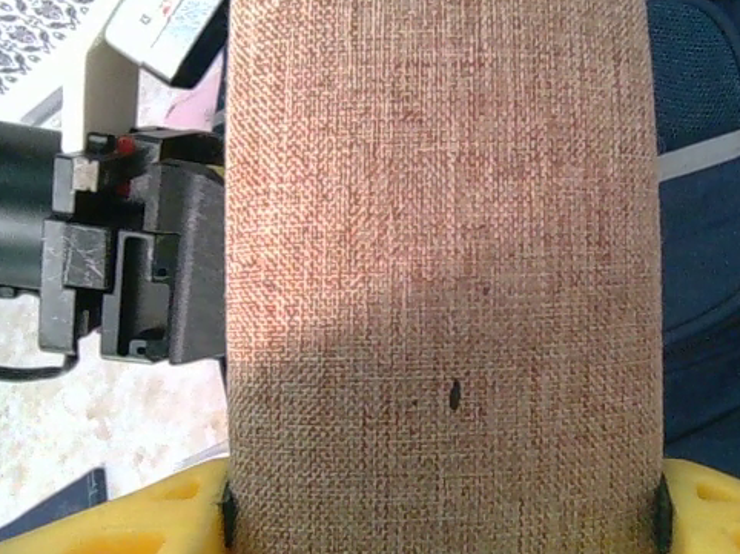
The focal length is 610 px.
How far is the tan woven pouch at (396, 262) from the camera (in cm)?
7.8
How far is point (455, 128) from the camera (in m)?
0.07
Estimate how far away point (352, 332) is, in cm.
7.2
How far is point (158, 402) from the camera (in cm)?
47.7
